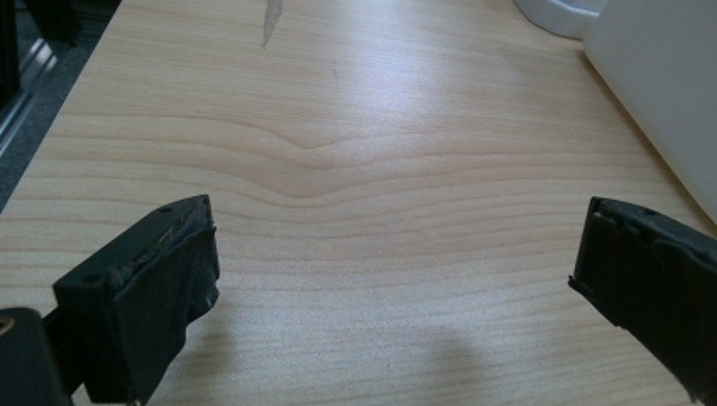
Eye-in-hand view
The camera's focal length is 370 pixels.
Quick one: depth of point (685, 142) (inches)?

about 6.9 inches

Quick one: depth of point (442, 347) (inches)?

about 4.3 inches

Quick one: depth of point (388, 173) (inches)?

about 5.8 inches

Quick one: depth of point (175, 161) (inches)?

about 5.1 inches

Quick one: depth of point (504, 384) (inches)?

about 4.2 inches

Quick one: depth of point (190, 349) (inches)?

about 3.8 inches

